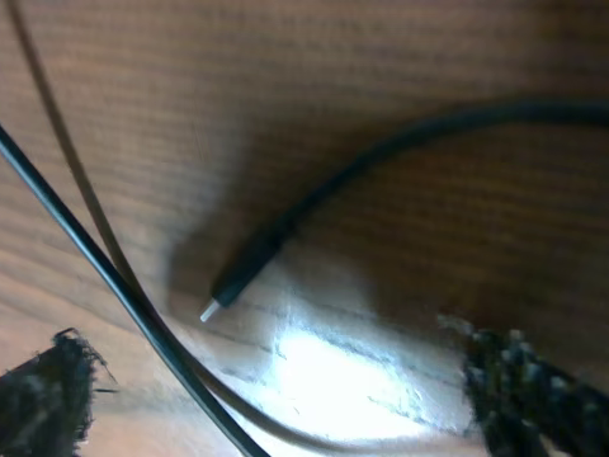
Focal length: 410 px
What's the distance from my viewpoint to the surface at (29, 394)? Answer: 0.068 m
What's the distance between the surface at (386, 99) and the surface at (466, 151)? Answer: 0.021 m
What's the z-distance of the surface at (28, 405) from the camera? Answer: 0.068 m
